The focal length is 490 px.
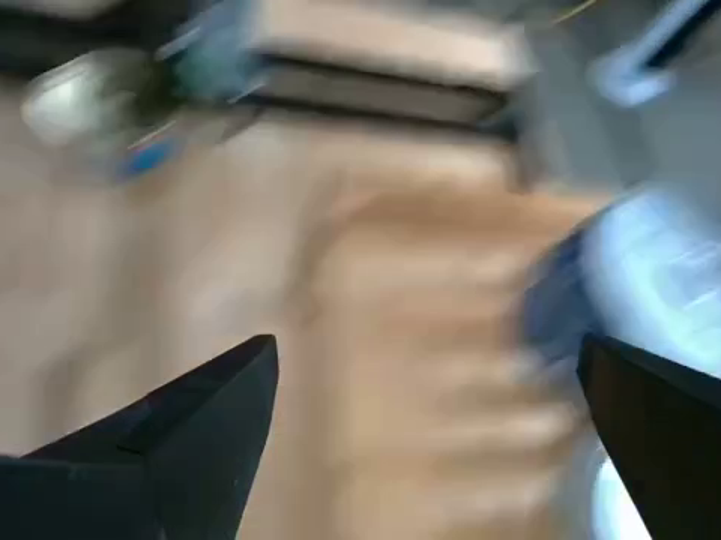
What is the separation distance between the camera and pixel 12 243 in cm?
34.7

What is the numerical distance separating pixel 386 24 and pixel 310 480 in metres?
0.482

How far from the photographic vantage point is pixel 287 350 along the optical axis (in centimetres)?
36.7

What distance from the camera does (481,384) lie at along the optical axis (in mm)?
397

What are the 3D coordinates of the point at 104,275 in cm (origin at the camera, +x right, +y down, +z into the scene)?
(-18.1, 0.4, 35.5)

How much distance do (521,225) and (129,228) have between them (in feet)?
1.154

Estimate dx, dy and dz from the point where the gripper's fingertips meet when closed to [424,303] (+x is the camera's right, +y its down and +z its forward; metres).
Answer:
(0.038, 0.010, 0.306)

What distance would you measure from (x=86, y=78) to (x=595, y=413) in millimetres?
463

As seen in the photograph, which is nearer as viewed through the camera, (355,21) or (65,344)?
(65,344)

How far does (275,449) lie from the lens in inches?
13.20

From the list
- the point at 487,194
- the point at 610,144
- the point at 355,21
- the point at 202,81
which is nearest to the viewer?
the point at 202,81

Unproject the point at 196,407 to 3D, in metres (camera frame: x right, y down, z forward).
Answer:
(-0.024, 0.020, 0.071)

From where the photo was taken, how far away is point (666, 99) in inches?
86.31

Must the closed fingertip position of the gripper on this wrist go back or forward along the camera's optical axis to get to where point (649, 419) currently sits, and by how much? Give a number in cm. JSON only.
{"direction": "back", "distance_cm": 2.9}

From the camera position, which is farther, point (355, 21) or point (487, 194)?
point (355, 21)

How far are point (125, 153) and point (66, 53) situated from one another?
98mm

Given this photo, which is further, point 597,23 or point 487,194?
point 597,23

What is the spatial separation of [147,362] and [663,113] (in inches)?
98.07

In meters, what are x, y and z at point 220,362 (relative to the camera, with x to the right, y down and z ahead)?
(-0.025, 0.017, 0.090)

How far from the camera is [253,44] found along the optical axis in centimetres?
47.4

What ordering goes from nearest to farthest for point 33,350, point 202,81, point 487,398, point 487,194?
1. point 33,350
2. point 487,398
3. point 202,81
4. point 487,194

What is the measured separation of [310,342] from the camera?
1.227 ft

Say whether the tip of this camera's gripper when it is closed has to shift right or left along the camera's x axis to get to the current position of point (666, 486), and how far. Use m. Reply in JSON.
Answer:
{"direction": "right", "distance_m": 0.032}

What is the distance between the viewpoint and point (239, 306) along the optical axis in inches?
14.63

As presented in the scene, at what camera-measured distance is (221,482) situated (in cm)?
8.0

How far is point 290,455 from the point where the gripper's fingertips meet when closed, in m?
0.261

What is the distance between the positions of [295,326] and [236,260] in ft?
0.229
